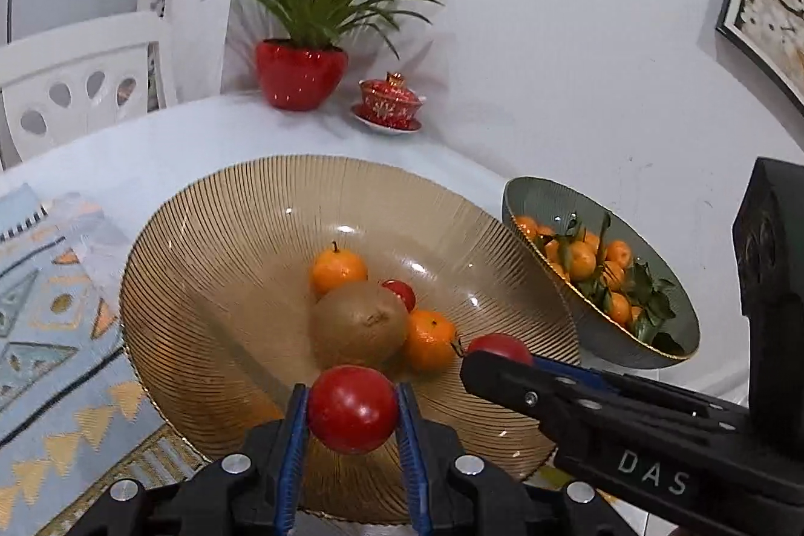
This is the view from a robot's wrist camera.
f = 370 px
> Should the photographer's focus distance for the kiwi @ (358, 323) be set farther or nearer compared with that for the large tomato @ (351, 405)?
farther
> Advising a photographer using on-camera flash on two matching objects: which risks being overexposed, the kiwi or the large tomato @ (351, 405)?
the large tomato
